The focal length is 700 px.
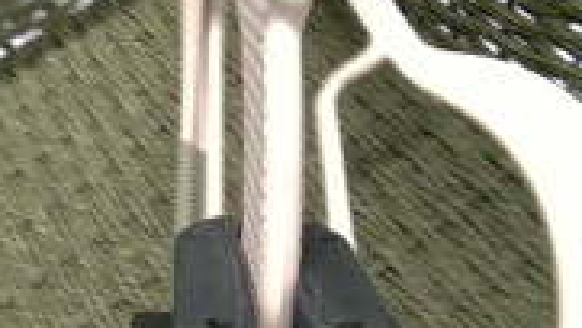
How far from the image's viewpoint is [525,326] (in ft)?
0.69

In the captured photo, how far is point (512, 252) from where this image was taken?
0.741 feet

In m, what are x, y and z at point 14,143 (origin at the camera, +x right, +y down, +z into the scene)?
(-0.115, -0.009, 0.279)

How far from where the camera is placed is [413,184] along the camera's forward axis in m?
0.24

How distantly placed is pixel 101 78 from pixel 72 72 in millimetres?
15

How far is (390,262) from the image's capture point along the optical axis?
0.23m

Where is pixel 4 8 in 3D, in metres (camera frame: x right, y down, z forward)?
(-0.122, -0.067, 0.290)

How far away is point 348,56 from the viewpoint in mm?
282

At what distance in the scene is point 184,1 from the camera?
30.8cm

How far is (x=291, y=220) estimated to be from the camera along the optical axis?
0.09 m

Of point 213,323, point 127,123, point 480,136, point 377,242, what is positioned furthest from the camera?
point 127,123

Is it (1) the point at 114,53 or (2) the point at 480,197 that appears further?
(1) the point at 114,53

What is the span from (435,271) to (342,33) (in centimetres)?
11.0

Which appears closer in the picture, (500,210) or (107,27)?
(500,210)

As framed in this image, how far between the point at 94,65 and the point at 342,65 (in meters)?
0.11

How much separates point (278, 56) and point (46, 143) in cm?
20.9

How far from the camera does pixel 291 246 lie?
9.2 centimetres

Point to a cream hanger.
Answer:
(271,155)
